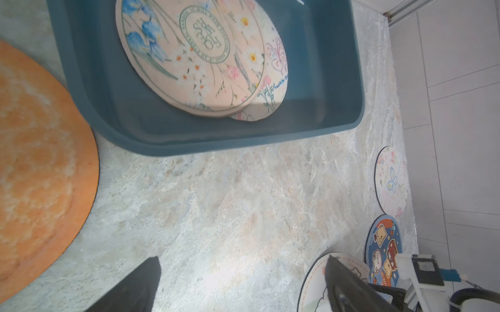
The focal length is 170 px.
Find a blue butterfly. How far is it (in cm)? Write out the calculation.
Pixel: (391, 185)
Edge pixels: (391, 190), (394, 170)
Apparent span = √((394 − 391)² + (190 − 170)²) = 20 px
Physical span ≈ 5.1 cm
Distance = focal length × physical span / apparent span = 170 × 5.1 / 20 = 43.3 cm
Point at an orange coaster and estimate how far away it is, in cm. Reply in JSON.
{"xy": [49, 157], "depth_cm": 14.6}
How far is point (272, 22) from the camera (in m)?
0.271
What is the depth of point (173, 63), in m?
0.190
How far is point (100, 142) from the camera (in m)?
0.168
